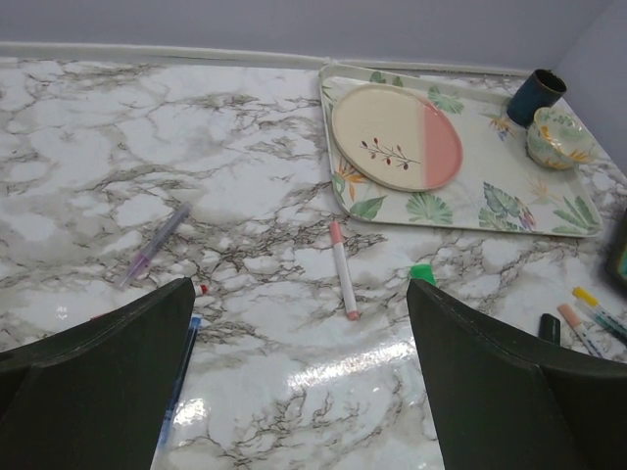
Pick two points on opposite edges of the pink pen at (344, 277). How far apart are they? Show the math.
True span ≈ 12.1 cm
Edges: (333, 222), (353, 319)
Span in pixels = sqrt((353 - 333)^2 + (319 - 222)^2) = 99 px
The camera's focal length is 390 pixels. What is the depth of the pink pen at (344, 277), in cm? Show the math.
Depth = focal length * true span / span in pixels = 390 * 12.1 / 99 = 47.7 cm
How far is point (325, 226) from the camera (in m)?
0.477
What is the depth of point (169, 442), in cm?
32.3
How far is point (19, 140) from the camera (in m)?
0.427
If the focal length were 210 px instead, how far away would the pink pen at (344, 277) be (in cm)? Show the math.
Depth = focal length * true span / span in pixels = 210 * 12.1 / 99 = 25.7 cm
